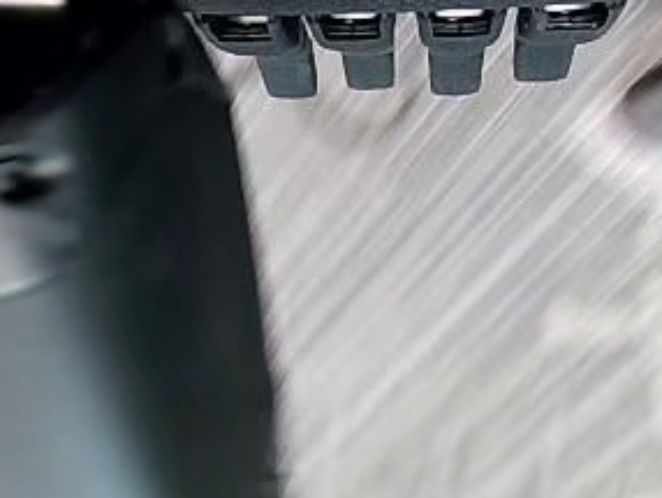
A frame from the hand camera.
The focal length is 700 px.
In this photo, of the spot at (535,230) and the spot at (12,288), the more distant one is the spot at (535,230).
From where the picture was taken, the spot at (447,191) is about sixty-eight centimetres away.
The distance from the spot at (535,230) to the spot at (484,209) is five centimetres.
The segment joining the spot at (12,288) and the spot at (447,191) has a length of sixty-five centimetres.
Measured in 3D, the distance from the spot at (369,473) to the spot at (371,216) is thirty-one centimetres.
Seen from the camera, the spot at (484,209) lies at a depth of sixty-seven centimetres.
